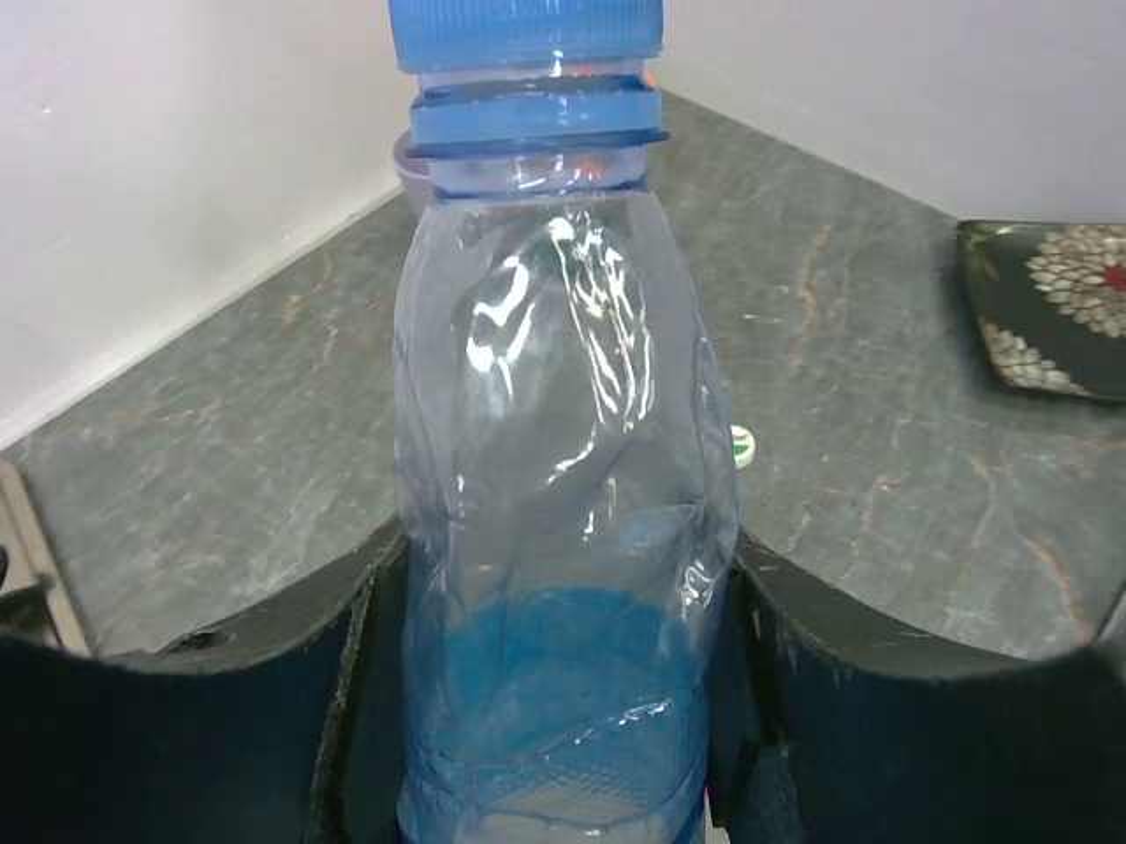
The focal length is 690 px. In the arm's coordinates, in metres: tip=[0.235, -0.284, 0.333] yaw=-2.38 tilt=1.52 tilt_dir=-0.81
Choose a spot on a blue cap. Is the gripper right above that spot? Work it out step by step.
Blue cap: at (440, 34)
Where the gripper would land: (565, 510)
Error right in the image ~ -0.004 m
Error up in the image ~ 0.000 m
Image right, in the arm's axes = (cos(yaw), sin(yaw)) = (cos(-2.38), sin(-2.38)) = (-0.724, -0.690)
Image up, in the arm's axes = (-sin(yaw), cos(yaw)) = (0.690, -0.724)
Move = error right * image right + error up * image up = -0.004 * (-0.724, -0.690) + 0.000 * (0.690, -0.724) = (0.003, 0.003) m
Goal = tip + move = (0.235, -0.284) + (0.003, 0.003) = (0.238, -0.281) m
Length of the move = sqrt(0.003**2 + 0.003**2) = 0.004 m
Lined up (within 0.02 m)? 0.004 < 0.02, so yes
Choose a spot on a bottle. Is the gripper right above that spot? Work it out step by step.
Bottle: at (565, 466)
Where the gripper would land: (565, 510)
Error right in the image ~ 0.006 m
Error up in the image ~ -0.030 m (measured parallel to the ground, though from here the point appears above the landing spot)
Image right, in the arm's axes = (cos(yaw), sin(yaw)) = (cos(-2.38), sin(-2.38)) = (-0.724, -0.690)
Image up, in the arm's axes = (-sin(yaw), cos(yaw)) = (0.690, -0.724)
Move = error right * image right + error up * image up = 0.006 * (-0.724, -0.690) + (-0.030) * (0.690, -0.724) = (-0.025, 0.018) m
Goal = tip + move = (0.235, -0.284) + (-0.025, 0.018) = (0.210, -0.266) m
Length of the move = sqrt((-0.025)**2 + 0.018**2) = 0.031 m
Lined up (within 0.02 m)? 0.031 >= 0.02, so no
